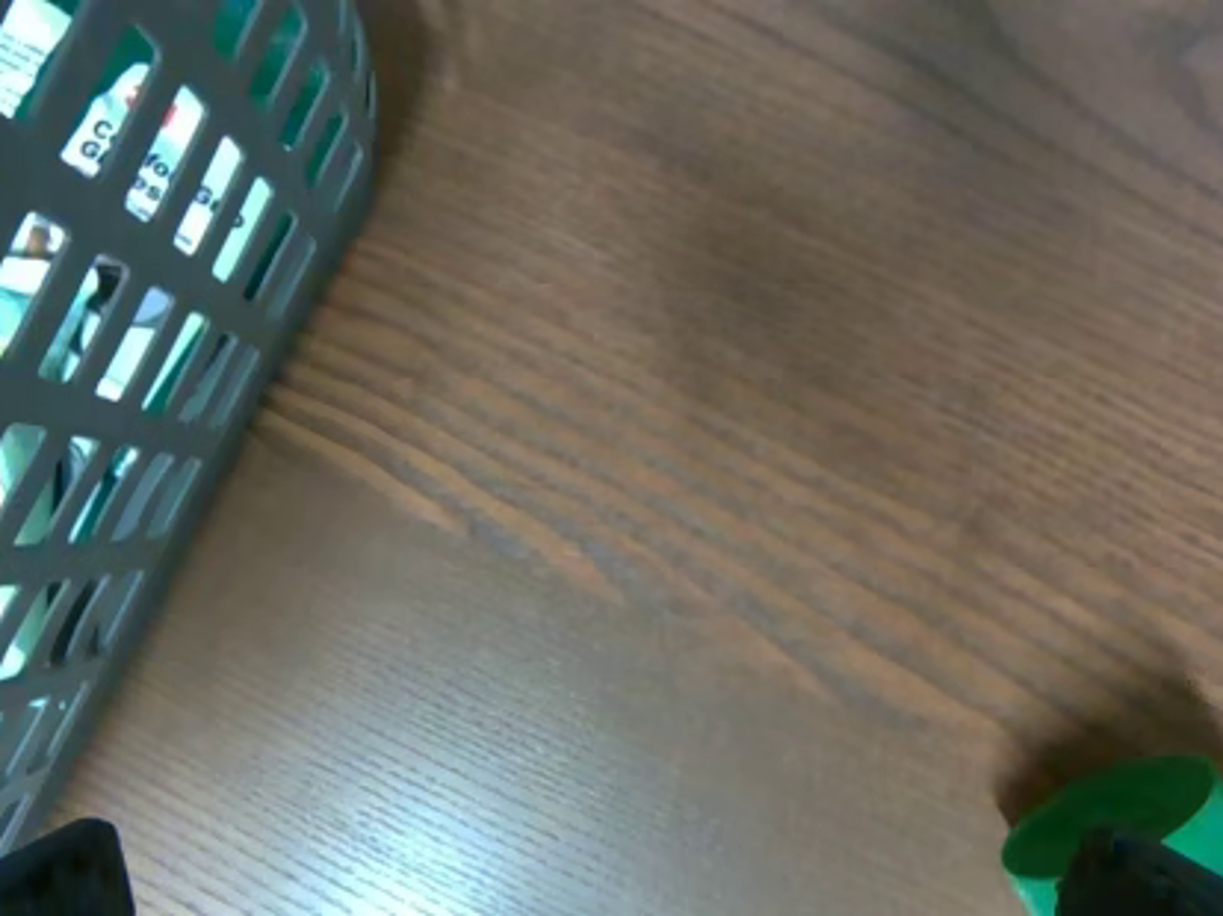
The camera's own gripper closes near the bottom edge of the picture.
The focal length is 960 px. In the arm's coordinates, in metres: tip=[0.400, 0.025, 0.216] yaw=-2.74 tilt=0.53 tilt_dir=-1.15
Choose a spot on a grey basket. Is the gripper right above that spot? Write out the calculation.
Grey basket: pixel (169, 294)
Going straight down, the gripper lands at: (605, 686)
Gap right in the picture ≈ -0.103 m
Gap up in the picture ≈ 0.099 m
Picture right, in the arm's axes = (cos(yaw), sin(yaw)) = (cos(-2.74), sin(-2.74)) = (-0.920, -0.391)
Picture up, in the arm's axes = (-sin(yaw), cos(yaw)) = (0.391, -0.920)
Move = gap right × picture right + gap up × picture up = -0.103 × (-0.920, -0.391) + 0.099 × (0.391, -0.920) = (0.133, -0.051) m
New position = tip + move = (0.400, 0.025) + (0.133, -0.051) = (0.533, -0.026) m
Length of the move = √(0.133² + (-0.051)²) = 0.142 m
Lined up (within 0.02 m)? 0.142 ≥ 0.02, so no
